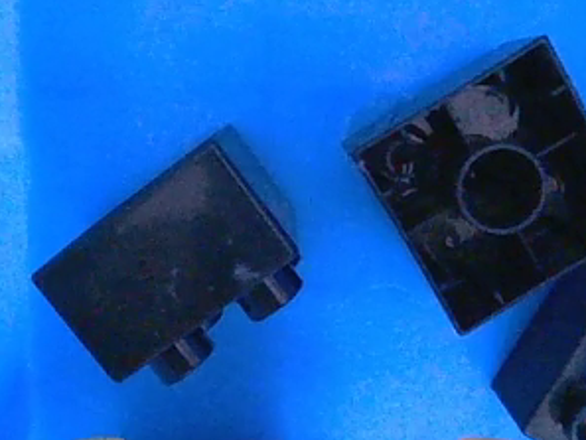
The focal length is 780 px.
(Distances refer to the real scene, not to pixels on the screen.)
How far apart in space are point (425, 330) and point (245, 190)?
46 mm

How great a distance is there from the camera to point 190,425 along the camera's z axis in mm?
141

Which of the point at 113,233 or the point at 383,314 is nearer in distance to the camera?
the point at 113,233

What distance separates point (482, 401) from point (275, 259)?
52 millimetres

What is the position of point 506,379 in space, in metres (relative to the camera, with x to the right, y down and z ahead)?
(0.037, 0.028, 0.136)

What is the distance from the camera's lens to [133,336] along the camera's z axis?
117 millimetres

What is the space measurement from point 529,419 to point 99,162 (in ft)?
0.270

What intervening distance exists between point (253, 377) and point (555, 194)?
0.199 feet

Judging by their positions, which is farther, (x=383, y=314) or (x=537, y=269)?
(x=383, y=314)

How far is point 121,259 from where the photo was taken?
0.115m

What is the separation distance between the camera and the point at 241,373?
0.139 metres

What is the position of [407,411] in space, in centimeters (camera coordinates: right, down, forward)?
(2.0, 3.4, 14.1)

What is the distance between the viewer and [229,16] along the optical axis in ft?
0.422

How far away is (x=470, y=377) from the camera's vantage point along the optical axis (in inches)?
5.50

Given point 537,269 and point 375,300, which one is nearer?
point 537,269

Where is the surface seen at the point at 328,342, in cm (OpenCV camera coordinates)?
(0.6, 2.2, 13.8)

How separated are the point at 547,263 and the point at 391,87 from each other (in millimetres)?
39

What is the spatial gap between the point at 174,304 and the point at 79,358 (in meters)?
0.032

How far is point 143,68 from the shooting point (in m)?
0.130

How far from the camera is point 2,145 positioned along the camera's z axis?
12.6cm

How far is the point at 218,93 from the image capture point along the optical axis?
0.131 meters
